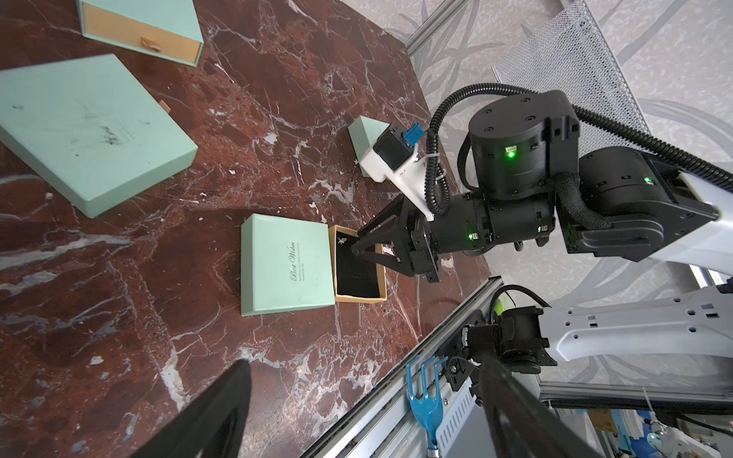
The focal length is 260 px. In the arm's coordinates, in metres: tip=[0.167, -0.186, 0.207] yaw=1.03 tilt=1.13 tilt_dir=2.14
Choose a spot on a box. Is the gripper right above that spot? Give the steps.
Box: pixel (286, 253)
Spot straight below the gripper: (209, 371)
Offset right in the image: about 0.039 m
Offset up in the image: about 0.103 m
Image right, in the arm's axes = (cos(yaw), sin(yaw)) = (cos(1.03), sin(1.03)) = (0.515, 0.857)
Image up, in the arm's axes = (-sin(yaw), cos(yaw)) = (-0.857, 0.515)
Move = offset right * image right + offset up * image up = 0.039 * (0.515, 0.857) + 0.103 * (-0.857, 0.515) = (-0.068, 0.086) m
New position = tip + move = (0.167, -0.186) + (-0.068, 0.086) = (0.099, -0.100) m
Length of the move = sqrt((-0.068)^2 + 0.086^2) = 0.110 m
Lined up (within 0.02 m)? 0.110 >= 0.02, so no
